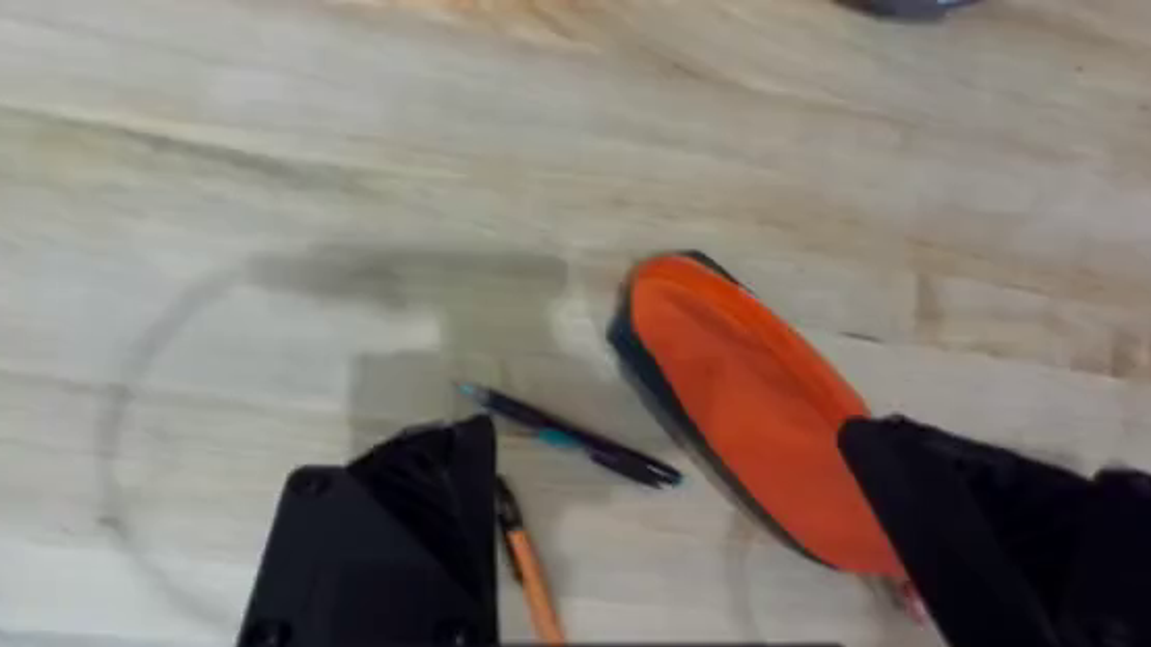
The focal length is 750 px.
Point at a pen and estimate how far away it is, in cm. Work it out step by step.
Location: (610, 455)
Edge pixels: (461, 390), (676, 483)
Apparent size = √((676 - 461)² + (483 - 390)²) = 234 px
Actual size ≈ 13.9 cm
Depth = focal length · actual size / apparent size = 750 · 13.9 / 234 = 44.6 cm
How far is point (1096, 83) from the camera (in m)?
0.49
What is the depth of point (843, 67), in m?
0.46
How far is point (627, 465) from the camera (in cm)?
44.2
